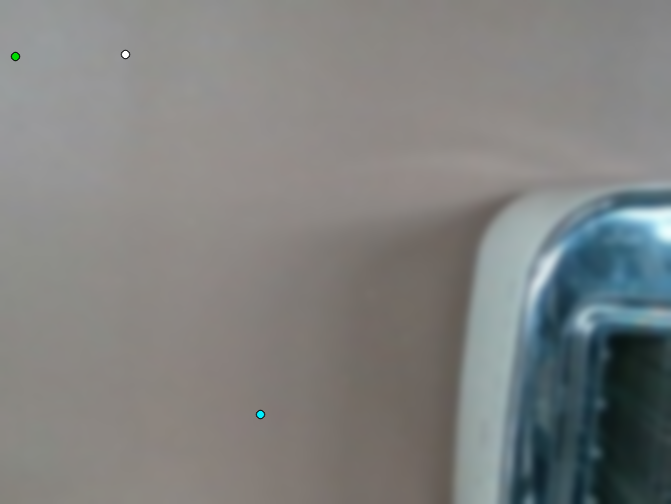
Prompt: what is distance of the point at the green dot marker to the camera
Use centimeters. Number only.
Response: 53.4

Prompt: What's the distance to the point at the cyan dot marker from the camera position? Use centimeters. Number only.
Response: 54.3

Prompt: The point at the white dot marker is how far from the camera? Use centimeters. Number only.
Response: 53.3

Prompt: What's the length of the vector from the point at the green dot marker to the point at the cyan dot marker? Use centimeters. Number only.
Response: 24.4

